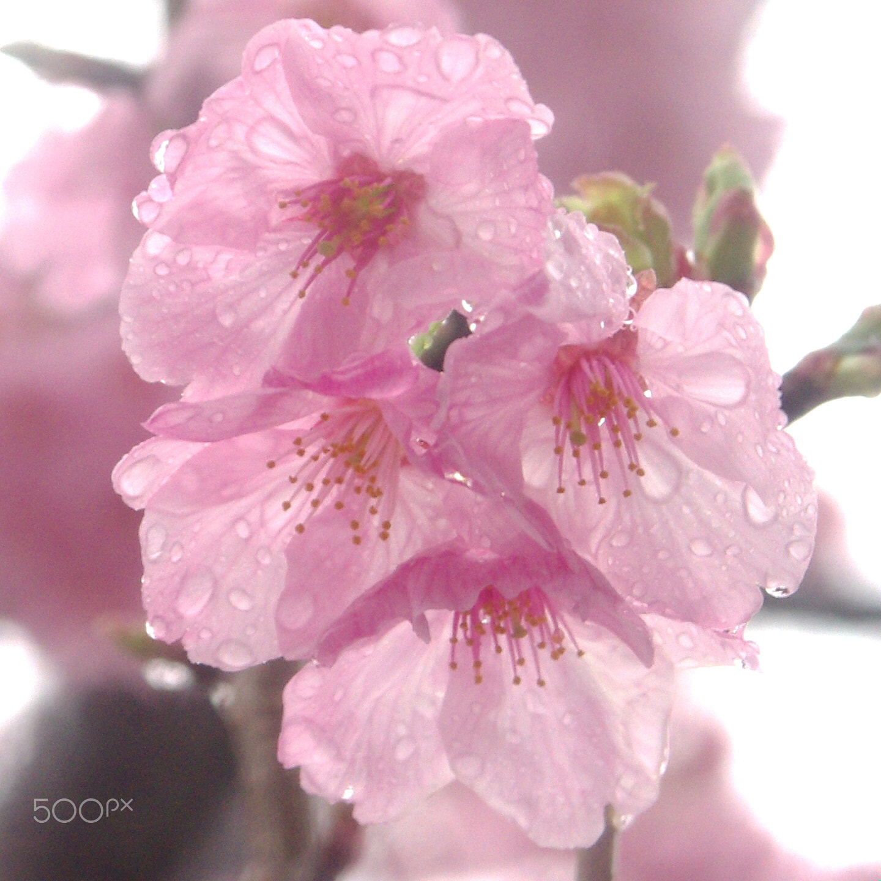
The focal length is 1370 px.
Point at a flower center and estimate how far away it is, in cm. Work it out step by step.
Position in the image: (599, 414)
Edges: (598, 350), (602, 504)
Span in pixels = sqrt((602 - 598)**2 + (504 - 350)**2) = 154 px
Real span ~ 1.0 cm
Distance = focal length * real span / span in pixels = 1370 * 1.0 / 154 = 8.9 cm
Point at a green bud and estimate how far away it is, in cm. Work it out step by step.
Position in the image: (730, 227)
Edges: (722, 148), (750, 300)
Span in pixels = sqrt((750 - 722)**2 + (300 - 148)**2) = 155 px
Real span ~ 1.2 cm
Distance = focal length * real span / span in pixels = 1370 * 1.2 / 155 = 10.6 cm
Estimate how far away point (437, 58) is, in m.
0.08
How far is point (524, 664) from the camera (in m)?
0.10
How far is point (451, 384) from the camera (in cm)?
7.8
